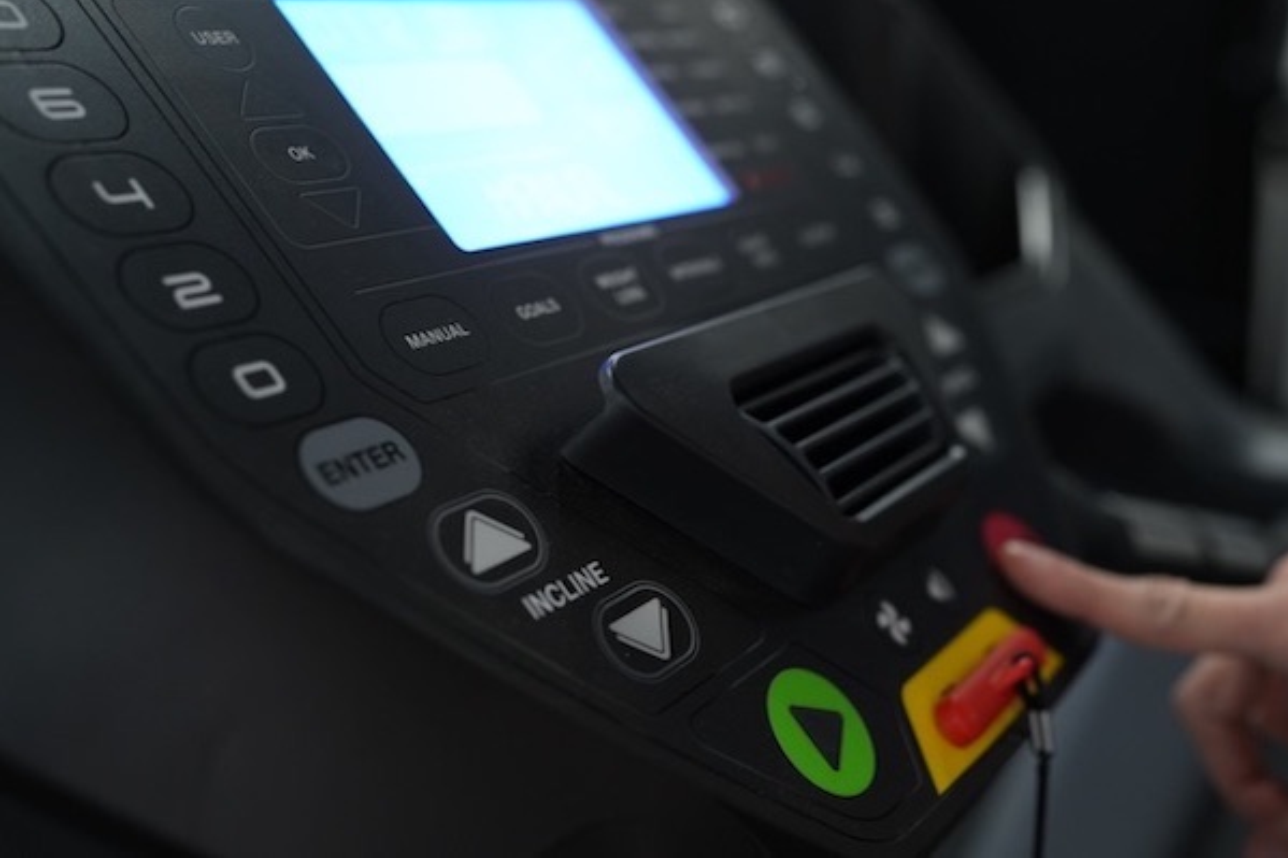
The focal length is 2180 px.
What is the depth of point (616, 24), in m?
0.60
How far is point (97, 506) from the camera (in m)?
0.41
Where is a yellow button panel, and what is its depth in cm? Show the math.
Position in the image: (945, 680)
Opposite edges: (932, 781), (996, 609)
Apparent size = √((996 - 932)² + (781 - 609)²) = 184 px
Actual size ≈ 4.3 cm
Depth = focal length · actual size / apparent size = 2180 · 4.3 / 184 = 50.9 cm
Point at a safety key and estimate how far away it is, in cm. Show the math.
Position in the image: (990, 687)
Opposite edges: (942, 736), (1037, 633)
Apparent size = √((1037 - 942)² + (736 - 633)²) = 140 px
Actual size ≈ 3.4 cm
Depth = focal length · actual size / apparent size = 2180 · 3.4 / 140 = 52.9 cm
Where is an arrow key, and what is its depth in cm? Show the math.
Position in the image: (489, 540)
Opposite edges: (433, 525), (545, 555)
Apparent size = √((545 - 433)² + (555 - 525)²) = 116 px
Actual size ≈ 2.3 cm
Depth = focal length · actual size / apparent size = 2180 · 2.3 / 116 = 43.2 cm
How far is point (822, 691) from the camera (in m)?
0.48
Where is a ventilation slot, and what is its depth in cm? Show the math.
Position in the image: (852, 424)
Opposite edges: (742, 390), (940, 459)
Apparent size = √((940 - 742)² + (459 - 390)²) = 210 px
Actual size ≈ 5.1 cm
Depth = focal length · actual size / apparent size = 2180 · 5.1 / 210 = 52.9 cm
